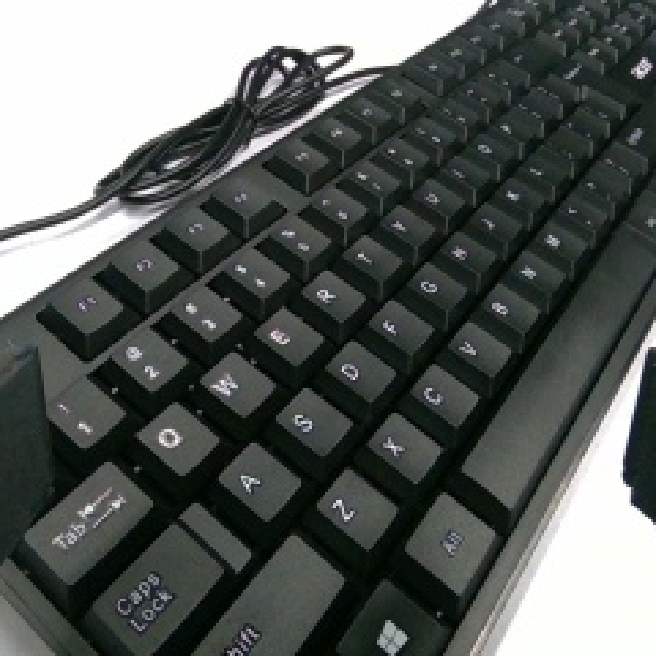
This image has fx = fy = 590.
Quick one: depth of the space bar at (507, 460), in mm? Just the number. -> 136
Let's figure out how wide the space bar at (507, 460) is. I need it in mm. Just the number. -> 15
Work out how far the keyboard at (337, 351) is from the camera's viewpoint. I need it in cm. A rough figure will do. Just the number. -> 15
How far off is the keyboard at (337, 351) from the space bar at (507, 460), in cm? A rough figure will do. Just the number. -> 5
